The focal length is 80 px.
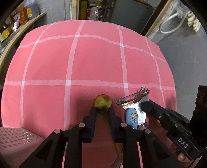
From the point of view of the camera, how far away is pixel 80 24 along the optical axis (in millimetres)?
152

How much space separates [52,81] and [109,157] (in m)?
0.162

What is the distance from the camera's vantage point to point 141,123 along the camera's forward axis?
119 millimetres

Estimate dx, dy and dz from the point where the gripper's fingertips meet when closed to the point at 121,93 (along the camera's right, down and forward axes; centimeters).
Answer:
(3.4, -3.0, 0.7)

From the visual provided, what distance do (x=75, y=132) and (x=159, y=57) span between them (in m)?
0.297

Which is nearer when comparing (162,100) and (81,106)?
(81,106)

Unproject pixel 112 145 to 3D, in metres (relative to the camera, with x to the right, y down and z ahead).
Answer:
(0.018, 0.092, 0.109)

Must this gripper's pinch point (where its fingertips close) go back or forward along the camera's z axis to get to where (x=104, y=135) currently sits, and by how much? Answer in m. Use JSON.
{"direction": "back", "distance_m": 0.019}

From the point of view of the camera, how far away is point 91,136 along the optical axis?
7.0cm

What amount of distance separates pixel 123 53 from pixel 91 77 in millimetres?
97

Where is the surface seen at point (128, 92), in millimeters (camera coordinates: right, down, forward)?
(49, 4, 141)

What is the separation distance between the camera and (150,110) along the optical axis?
0.110 m

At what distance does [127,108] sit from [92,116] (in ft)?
0.212

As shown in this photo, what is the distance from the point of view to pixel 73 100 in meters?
0.117

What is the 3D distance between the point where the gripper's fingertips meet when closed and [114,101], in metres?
0.027

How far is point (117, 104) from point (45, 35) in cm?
23.3

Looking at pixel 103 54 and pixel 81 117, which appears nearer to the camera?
pixel 81 117

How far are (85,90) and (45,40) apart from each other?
0.155 m

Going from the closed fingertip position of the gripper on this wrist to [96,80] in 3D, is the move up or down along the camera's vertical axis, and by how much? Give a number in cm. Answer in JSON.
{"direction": "up", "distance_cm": 5.0}

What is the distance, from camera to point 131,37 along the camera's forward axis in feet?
0.614

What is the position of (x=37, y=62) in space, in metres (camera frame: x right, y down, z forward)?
(-0.129, -0.055, 0.111)

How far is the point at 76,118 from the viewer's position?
11.1 cm

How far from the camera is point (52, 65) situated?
11.7cm

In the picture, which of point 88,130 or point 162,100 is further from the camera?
point 162,100

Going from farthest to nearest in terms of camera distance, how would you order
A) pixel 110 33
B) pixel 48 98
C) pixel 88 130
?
1. pixel 110 33
2. pixel 48 98
3. pixel 88 130

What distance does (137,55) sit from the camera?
171mm

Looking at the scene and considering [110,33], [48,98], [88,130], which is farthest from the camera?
[110,33]
